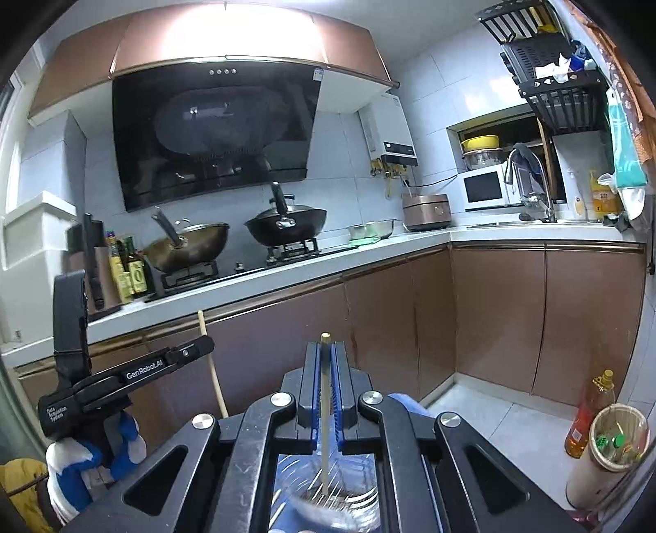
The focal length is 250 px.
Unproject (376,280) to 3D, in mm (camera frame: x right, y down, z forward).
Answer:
(168, -15, 799)

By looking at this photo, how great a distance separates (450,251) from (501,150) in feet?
2.844

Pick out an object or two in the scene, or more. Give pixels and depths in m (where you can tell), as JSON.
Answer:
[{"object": "oil bottle", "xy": [589, 413]}, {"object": "bin", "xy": [607, 455]}, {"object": "white counter", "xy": [368, 254], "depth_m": 0.758}, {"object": "pale chopstick", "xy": [324, 410]}]

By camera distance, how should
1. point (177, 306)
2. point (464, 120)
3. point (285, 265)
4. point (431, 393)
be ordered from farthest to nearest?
point (464, 120)
point (431, 393)
point (285, 265)
point (177, 306)

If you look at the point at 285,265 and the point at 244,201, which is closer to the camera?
the point at 285,265

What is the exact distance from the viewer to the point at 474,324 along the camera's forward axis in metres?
0.992

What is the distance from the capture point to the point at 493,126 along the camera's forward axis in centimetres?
110.8

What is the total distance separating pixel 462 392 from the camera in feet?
3.508

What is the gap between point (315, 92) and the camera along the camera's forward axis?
0.877 meters

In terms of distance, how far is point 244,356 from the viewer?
0.600 metres

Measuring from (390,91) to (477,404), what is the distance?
2.146m

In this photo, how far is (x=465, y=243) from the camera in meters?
0.943

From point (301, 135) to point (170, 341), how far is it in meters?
0.994

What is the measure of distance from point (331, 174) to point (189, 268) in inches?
37.28

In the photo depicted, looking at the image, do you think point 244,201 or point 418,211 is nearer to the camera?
point 244,201

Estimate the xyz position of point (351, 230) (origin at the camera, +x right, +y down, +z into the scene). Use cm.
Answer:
(13.5, -27.6, 124.4)

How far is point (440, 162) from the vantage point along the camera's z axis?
4.658 ft

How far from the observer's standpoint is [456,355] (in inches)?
43.80
